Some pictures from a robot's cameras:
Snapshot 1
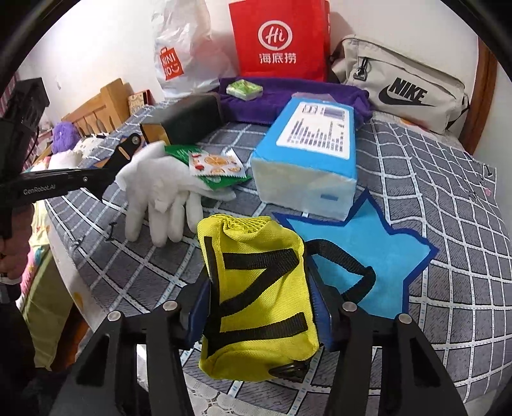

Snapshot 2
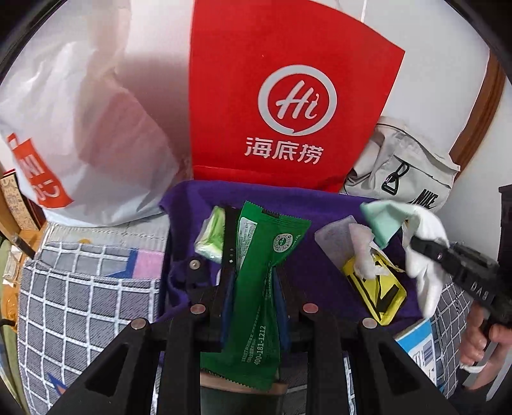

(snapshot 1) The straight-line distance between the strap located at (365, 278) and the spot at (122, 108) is 115 centimeters.
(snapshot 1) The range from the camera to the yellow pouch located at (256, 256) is 12 centimeters.
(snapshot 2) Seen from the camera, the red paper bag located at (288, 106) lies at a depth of 18 centimeters.
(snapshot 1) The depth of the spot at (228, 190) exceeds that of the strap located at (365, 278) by 9 centimeters.
